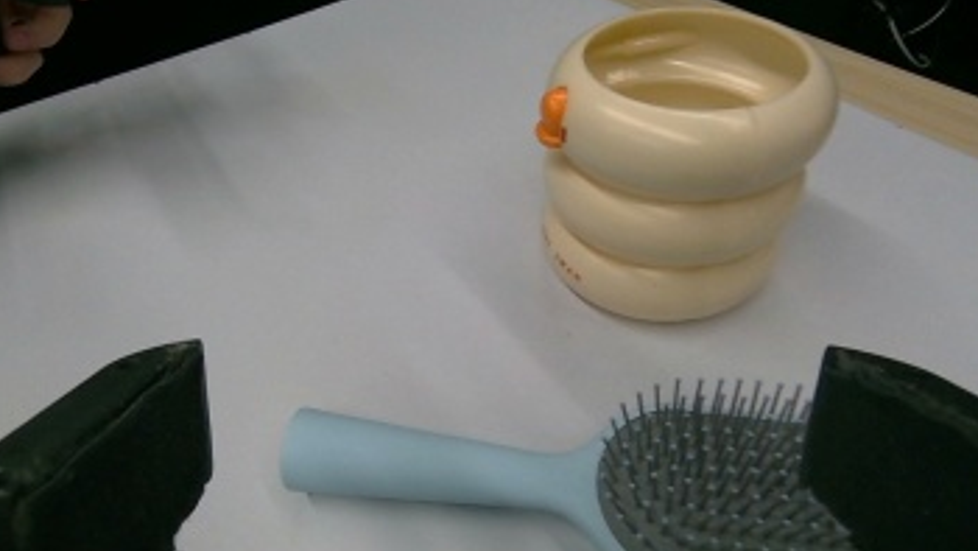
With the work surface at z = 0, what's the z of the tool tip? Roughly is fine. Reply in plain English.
The drop is 12 cm.
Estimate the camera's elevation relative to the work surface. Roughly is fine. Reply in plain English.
It's 21 cm up.
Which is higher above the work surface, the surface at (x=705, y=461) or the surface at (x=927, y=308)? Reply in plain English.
The surface at (x=705, y=461) is higher.
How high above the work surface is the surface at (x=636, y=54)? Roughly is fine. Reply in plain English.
Its height is 8 cm.
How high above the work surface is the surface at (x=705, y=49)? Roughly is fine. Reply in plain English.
Its height is 8 cm.
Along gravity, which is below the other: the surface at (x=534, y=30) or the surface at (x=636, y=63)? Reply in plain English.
The surface at (x=534, y=30) is lower.
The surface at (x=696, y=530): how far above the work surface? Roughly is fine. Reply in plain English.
It's 3 cm up.
